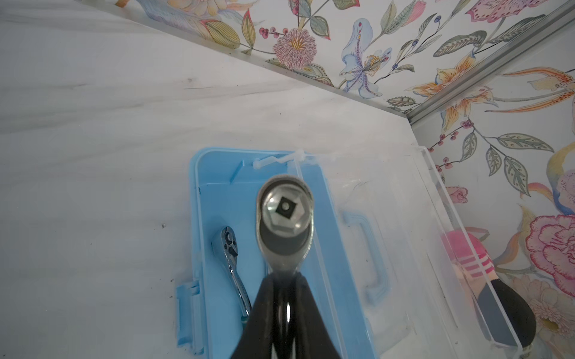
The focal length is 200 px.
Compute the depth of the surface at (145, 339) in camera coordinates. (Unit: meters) Maybe 0.178m.
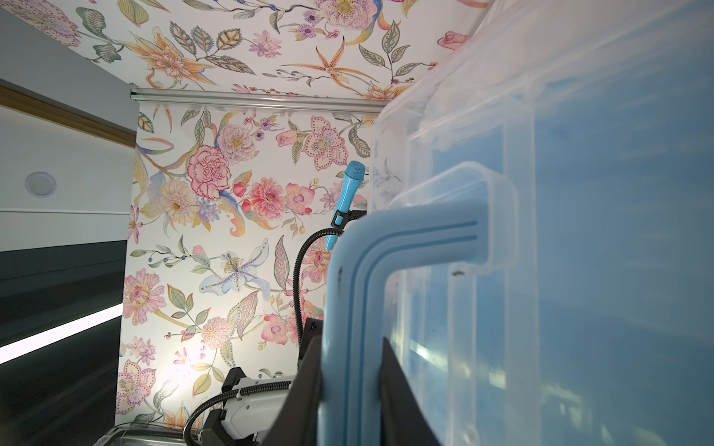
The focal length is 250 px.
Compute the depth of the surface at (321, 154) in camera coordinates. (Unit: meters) Maybe 0.818m.
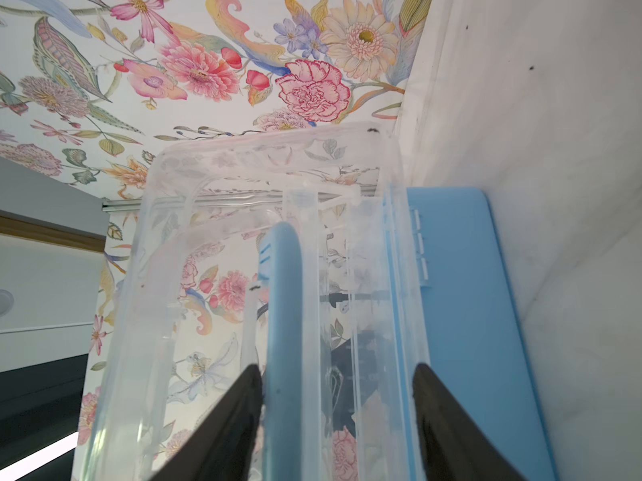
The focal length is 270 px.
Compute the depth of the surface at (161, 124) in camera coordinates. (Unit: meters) Maybe 0.575m.
